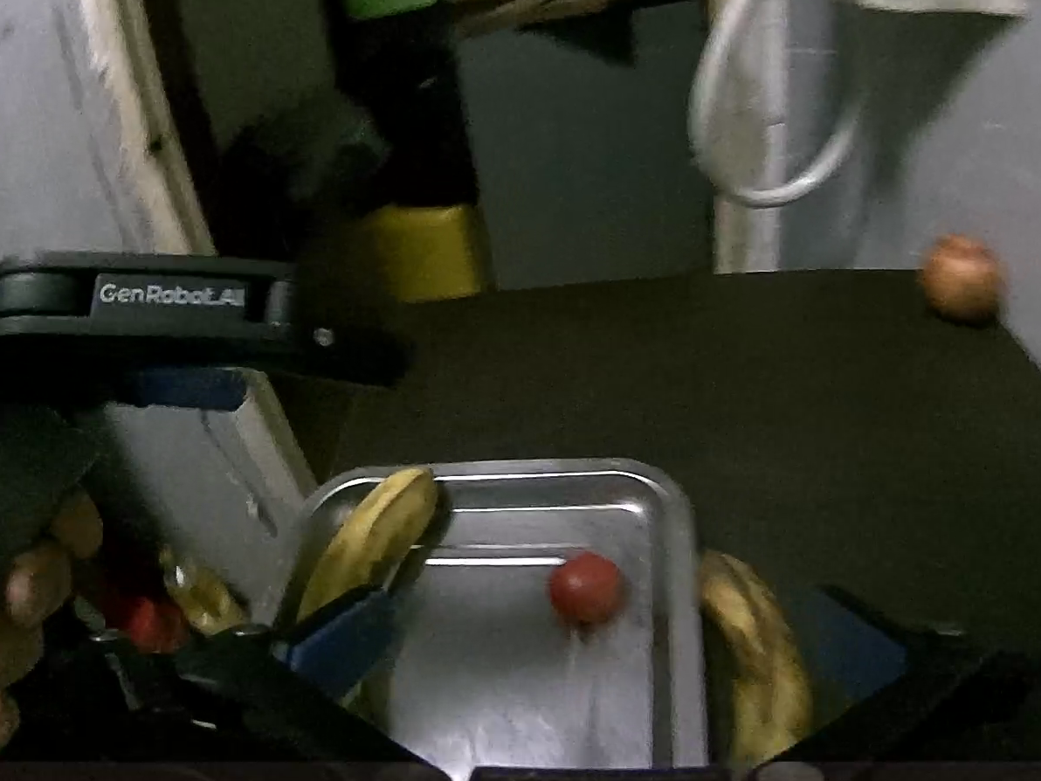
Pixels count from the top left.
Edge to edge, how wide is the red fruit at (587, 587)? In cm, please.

approximately 3.3 centimetres

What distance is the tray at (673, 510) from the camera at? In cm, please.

approximately 31.0 centimetres

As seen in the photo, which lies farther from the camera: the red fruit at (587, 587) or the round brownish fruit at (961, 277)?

the round brownish fruit

